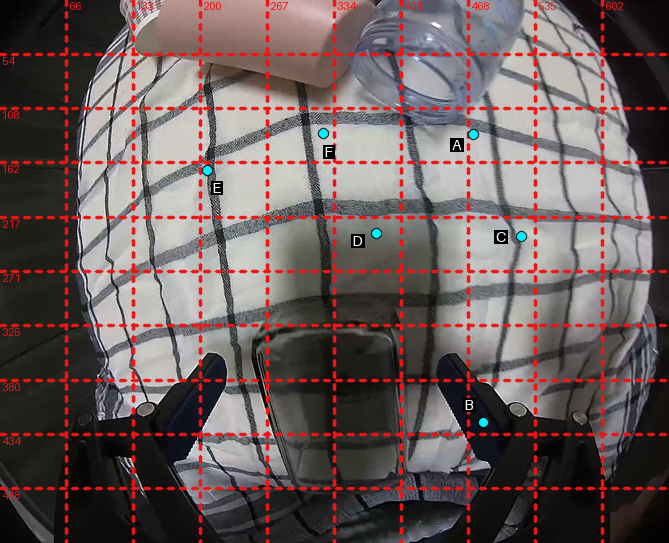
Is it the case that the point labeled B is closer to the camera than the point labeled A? Yes
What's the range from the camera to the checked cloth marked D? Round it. 0.13 m
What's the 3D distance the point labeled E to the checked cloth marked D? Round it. 0.11 m
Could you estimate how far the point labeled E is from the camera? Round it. 0.13 m
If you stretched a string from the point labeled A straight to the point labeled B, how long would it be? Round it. 0.14 m
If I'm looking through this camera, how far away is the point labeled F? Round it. 0.12 m
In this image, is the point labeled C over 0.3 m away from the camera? No
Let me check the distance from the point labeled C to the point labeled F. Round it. 0.13 m
